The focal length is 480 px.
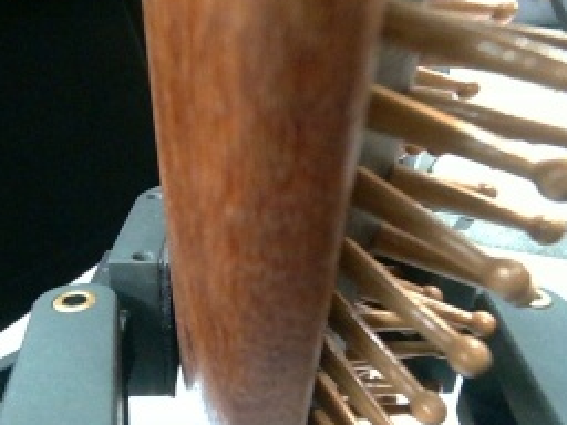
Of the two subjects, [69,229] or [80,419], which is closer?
[80,419]

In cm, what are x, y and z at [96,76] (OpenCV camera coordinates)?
(-48.2, -35.0, 120.8)

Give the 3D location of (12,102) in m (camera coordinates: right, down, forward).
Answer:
(-0.630, -0.255, 1.070)

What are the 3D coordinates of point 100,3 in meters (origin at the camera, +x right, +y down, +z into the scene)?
(-0.455, -0.520, 1.174)

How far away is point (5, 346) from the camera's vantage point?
467mm

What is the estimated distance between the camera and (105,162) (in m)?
1.279

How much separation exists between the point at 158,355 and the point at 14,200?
1227 mm

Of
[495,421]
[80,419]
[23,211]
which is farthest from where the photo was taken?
[23,211]

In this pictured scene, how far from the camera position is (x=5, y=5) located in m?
1.004

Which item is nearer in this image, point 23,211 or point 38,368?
point 38,368

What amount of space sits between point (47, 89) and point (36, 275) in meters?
0.481

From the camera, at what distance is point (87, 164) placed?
1.246 m

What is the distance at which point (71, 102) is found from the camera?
46.34 inches

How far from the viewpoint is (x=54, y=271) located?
124.9 cm

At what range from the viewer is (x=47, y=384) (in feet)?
0.183

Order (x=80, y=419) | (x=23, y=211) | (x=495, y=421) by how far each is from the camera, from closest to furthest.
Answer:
1. (x=80, y=419)
2. (x=495, y=421)
3. (x=23, y=211)

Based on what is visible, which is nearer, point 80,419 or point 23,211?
point 80,419

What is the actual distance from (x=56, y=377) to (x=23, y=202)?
125.5cm

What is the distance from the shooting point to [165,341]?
83mm

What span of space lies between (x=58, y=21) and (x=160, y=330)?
123.5cm

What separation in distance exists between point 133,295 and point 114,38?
1303mm

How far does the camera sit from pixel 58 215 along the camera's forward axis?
1221 mm

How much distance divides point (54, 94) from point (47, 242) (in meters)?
0.382
